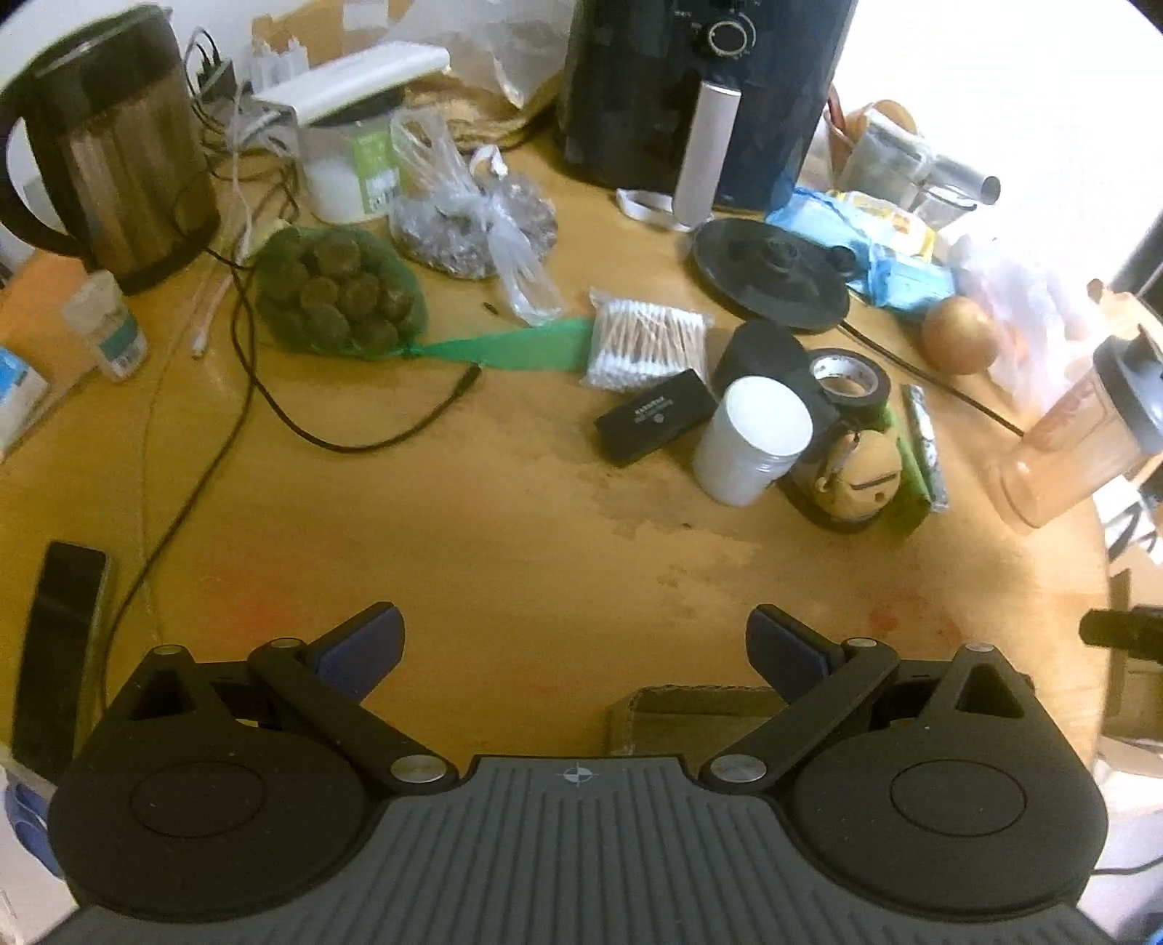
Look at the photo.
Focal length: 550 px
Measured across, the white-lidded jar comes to 4.7 centimeters.
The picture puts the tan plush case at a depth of 26.7 centimeters.
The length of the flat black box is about 6.8 centimeters.
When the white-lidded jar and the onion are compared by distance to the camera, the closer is the white-lidded jar.
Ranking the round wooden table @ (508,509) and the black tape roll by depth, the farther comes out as the black tape roll.
